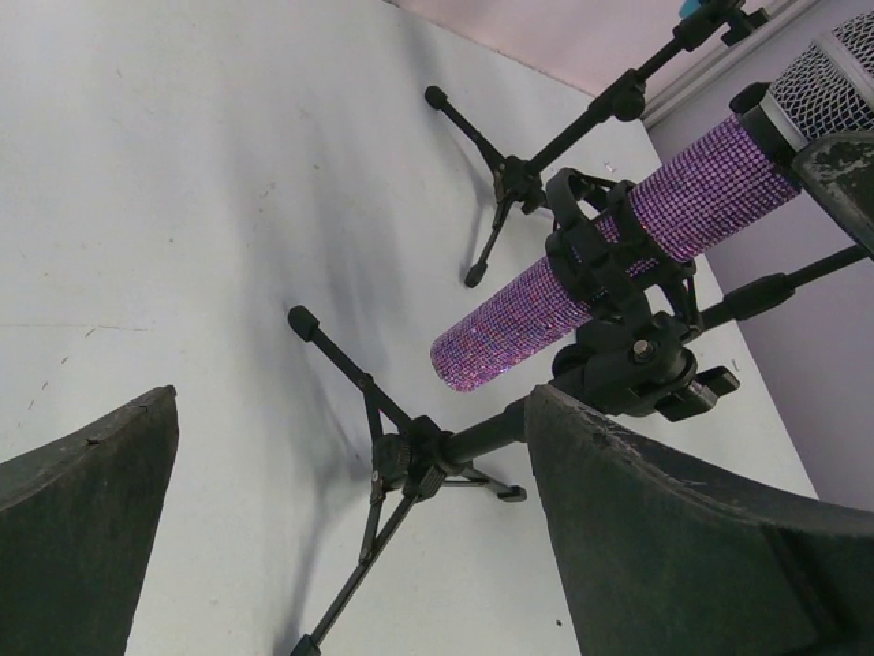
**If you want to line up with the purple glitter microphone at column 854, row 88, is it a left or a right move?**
Right

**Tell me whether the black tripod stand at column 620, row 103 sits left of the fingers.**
No

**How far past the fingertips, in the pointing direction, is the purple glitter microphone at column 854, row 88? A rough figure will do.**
About 10 cm

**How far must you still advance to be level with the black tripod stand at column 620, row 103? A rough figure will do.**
About 32 cm

